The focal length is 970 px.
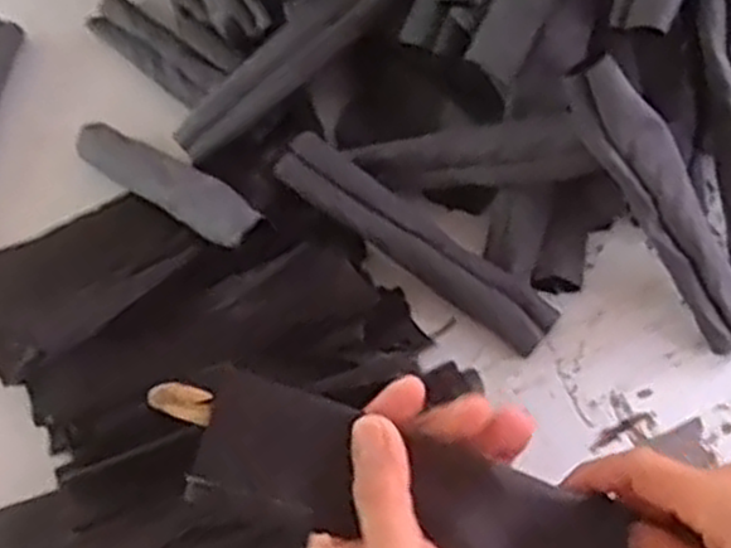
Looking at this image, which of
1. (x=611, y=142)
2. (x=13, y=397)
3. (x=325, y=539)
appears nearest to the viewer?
(x=325, y=539)

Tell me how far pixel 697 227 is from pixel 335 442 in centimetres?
28.1

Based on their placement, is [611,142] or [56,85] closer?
[611,142]

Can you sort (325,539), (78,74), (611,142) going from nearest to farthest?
(325,539), (611,142), (78,74)

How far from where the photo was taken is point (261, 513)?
37.6cm

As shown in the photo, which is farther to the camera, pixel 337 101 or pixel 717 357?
pixel 337 101

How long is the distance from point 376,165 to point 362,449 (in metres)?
0.258

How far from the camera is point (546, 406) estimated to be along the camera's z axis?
22.36 inches

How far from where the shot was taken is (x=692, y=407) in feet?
1.818

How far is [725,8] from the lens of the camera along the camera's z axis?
0.532 meters

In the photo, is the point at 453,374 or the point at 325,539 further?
the point at 453,374

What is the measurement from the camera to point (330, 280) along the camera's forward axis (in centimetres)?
59.0

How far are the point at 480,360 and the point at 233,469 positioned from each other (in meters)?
0.238

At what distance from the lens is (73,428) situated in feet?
1.889

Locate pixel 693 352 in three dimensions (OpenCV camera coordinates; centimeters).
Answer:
(19.8, 4.7, 56.4)

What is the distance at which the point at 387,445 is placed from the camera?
1.223 feet

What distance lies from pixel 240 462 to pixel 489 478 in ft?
0.329

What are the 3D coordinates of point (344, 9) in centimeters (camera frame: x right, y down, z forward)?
(-1.1, -16.2, 61.2)

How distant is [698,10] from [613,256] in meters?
0.153

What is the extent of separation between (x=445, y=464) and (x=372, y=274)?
0.774ft

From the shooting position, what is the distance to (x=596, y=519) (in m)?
0.392

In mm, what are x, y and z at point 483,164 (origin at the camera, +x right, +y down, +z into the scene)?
(72, -66, 587)

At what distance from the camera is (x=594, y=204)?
23.41 inches
